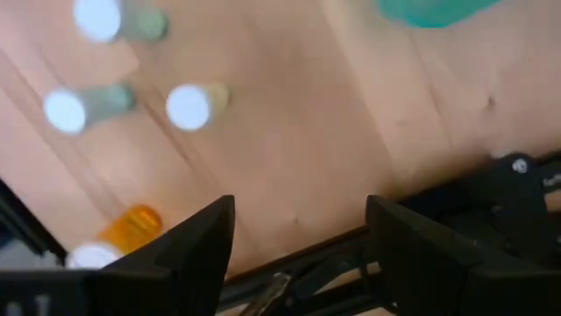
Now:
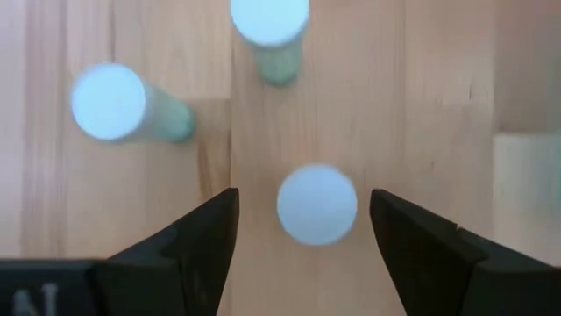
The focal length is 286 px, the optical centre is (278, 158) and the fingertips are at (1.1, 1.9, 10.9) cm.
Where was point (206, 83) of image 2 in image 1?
[122, 65]
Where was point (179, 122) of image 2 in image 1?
[119, 98]
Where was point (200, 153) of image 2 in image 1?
[147, 108]
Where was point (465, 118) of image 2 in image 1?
out of view
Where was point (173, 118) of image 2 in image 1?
[113, 98]
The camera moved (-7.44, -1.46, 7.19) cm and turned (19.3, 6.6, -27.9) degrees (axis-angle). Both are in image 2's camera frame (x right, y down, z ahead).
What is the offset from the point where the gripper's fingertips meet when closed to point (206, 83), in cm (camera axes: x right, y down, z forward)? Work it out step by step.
In image 1: (122, 65)
Lens distortion: small
Corrected for the turn = (122, 65) rotated by (-19.3, -6.6, 27.9) degrees = (133, 92)
Parallax in x = 133 − 206 = -73 px
Pixels from centre = 133 − 278 = -145 px
Depth = (focal length × move right − pixels from centre × move ahead) / parallax = (286 × (-7.44) − (-145) × 7.19) / (-73) = (-2127.84 − (-1042.55)) / (-73) = -1085.29 / (-73) = 14.9 cm
Right of the camera = (x − centre x) × depth / focal length = (206 − 278) × 14.9 / 286 = -3.8 cm
Down from the camera = (y − centre y) × depth / focal length = (83 − 158) × 14.9 / 286 = -3.9 cm
Offset = (right, down, depth) − fingertips = (-3.8, -3.9, 14.9) − (1.1, 1.9, 10.9) = (-4.9, -5.8, 4.0) cm
Between the fingers? no
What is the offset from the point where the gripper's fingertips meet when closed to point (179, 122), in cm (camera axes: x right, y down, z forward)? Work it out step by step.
In image 1: (119, 98)
Lens distortion: small
Corrected for the turn = (119, 98) rotated by (-19.3, -6.6, 27.9) degrees = (110, 115)
Parallax in x = 110 − 179 = -69 px
Pixels from centre = 110 − 278 = -168 px
Depth = (focal length × move right − pixels from centre × move ahead) / parallax = (286 × (-7.44) − (-168) × 7.19) / (-69) = (-2127.84 − (-1207.92)) / (-69) = -919.92 / (-69) = 13.3 cm
Right of the camera = (x − centre x) × depth / focal length = (179 − 278) × 13.3 / 286 = -4.6 cm
Down from the camera = (y − centre y) × depth / focal length = (122 − 158) × 13.3 / 286 = -1.7 cm
Offset = (right, down, depth) − fingertips = (-4.6, -1.7, 13.3) − (1.1, 1.9, 10.9) = (-5.7, -3.6, 2.4) cm
Between the fingers? no
